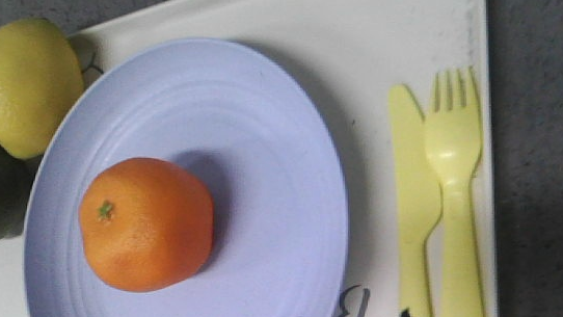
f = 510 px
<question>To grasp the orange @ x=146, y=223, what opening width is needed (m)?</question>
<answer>Approximately 0.069 m</answer>
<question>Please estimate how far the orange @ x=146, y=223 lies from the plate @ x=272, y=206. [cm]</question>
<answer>Approximately 7.3 cm</answer>
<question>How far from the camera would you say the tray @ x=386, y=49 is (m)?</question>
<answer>Approximately 0.271 m</answer>
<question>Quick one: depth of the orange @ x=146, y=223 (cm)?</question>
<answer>Approximately 24.8 cm</answer>
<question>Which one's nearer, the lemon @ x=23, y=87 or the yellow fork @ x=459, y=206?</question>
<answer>The yellow fork</answer>
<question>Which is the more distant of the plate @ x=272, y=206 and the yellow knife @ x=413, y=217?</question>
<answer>The plate</answer>
